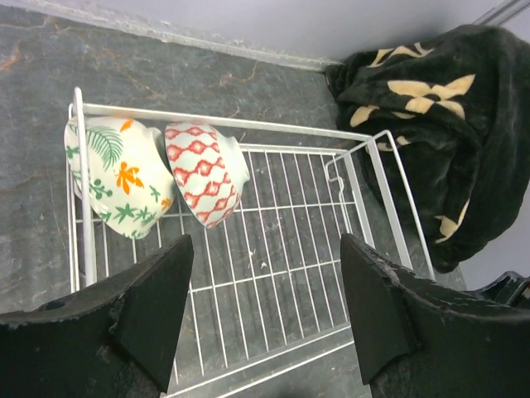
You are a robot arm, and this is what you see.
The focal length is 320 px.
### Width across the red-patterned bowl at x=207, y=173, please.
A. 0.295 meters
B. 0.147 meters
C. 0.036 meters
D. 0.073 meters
D

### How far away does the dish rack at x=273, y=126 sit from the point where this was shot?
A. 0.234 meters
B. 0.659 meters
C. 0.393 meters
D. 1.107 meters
C

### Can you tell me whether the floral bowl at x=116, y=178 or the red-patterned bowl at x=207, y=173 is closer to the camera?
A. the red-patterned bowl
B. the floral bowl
B

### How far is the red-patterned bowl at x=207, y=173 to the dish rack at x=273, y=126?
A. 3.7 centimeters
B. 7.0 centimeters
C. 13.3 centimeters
C

